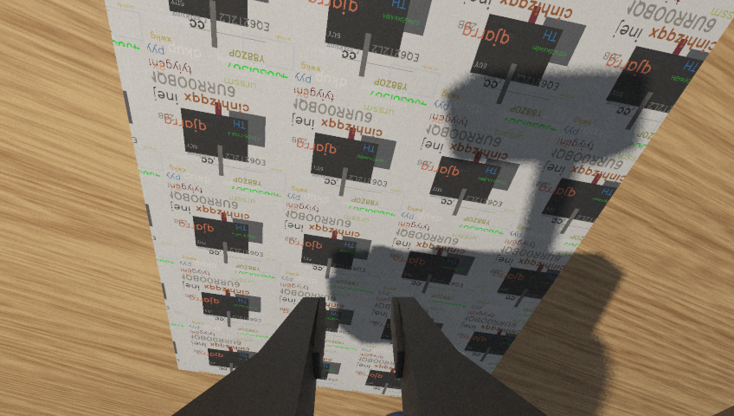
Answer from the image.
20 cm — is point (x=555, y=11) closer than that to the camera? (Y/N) Y
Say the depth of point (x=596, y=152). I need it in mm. approximately 148 mm
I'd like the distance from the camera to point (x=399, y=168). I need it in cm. approximately 15.5 cm
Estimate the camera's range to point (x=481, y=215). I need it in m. approximately 0.168 m
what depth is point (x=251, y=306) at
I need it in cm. approximately 20.8 cm
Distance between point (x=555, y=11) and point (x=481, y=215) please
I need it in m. approximately 0.085 m
